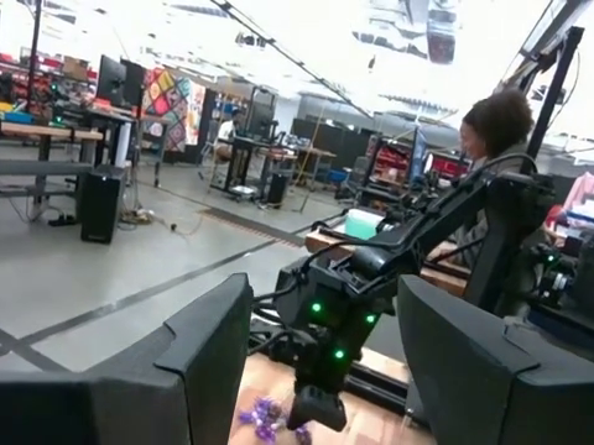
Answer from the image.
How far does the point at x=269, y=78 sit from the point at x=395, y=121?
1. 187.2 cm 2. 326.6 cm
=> 1
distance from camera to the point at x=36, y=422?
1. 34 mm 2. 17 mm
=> 1
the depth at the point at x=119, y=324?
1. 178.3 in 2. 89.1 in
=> 2
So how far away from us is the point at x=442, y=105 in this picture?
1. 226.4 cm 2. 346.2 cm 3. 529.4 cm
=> 3
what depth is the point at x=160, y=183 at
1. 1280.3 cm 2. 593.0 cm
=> 2
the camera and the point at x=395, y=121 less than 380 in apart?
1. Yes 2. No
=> 1
